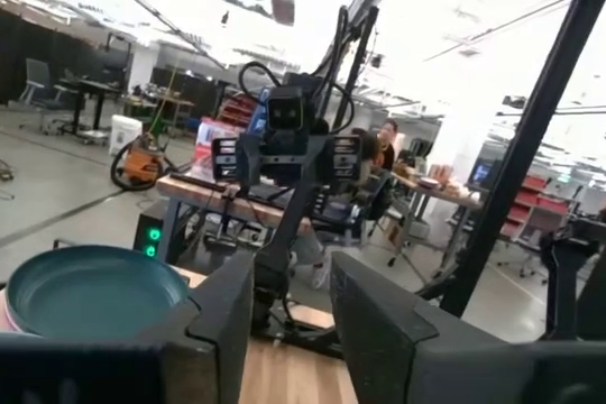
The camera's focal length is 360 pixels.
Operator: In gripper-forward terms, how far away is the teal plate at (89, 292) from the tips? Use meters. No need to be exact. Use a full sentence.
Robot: Measured along the approach axis, the fingertips are short of the teal plate at (89, 292) by 0.29 meters.
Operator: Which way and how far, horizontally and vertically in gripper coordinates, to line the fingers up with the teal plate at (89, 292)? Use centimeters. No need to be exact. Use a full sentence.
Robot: To center the teal plate at (89, 292) on the tool axis, the gripper moves 23 centimeters left and 20 centimeters down.
